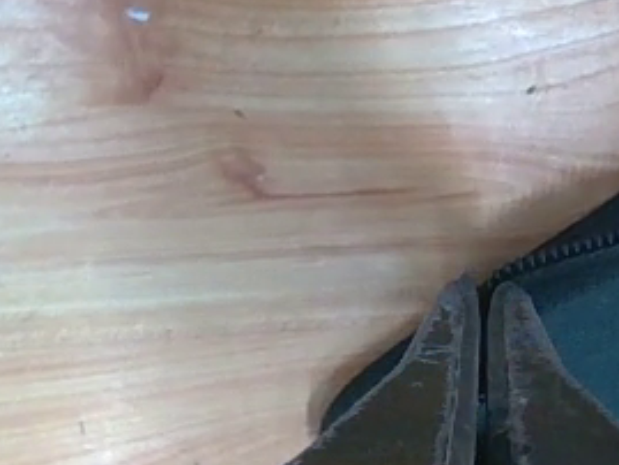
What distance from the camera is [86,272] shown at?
0.145 meters

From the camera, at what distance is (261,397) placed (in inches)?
6.41

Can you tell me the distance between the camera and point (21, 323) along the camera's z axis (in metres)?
0.150

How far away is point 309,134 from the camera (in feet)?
0.442

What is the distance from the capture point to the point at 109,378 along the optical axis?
6.20 inches

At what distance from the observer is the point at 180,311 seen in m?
0.151

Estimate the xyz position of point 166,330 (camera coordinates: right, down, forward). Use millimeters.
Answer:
(-20, 14, 153)

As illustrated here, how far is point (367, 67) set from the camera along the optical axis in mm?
129

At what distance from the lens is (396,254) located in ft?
0.486

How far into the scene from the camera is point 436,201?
143 millimetres

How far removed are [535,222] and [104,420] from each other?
0.239 feet

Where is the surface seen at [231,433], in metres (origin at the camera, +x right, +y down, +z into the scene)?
(-0.012, 0.032, 0.167)

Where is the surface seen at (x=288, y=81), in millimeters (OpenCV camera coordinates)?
(-2, -19, 130)

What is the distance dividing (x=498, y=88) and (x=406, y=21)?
0.054 feet

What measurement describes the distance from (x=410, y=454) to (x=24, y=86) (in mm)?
71

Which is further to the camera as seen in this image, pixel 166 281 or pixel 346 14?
pixel 166 281

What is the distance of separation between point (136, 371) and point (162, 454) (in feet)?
0.061

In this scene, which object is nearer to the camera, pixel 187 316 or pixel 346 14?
pixel 346 14

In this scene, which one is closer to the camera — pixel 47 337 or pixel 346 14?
pixel 346 14
